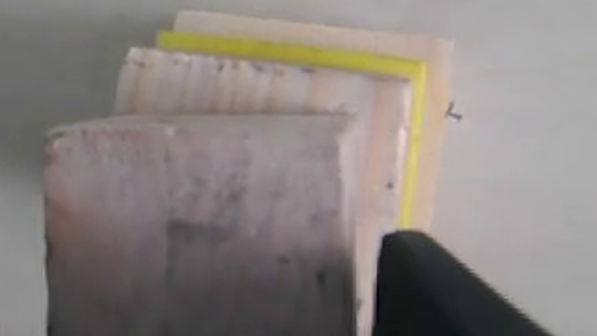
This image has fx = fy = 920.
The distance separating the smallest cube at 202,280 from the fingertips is 0.4 centimetres.
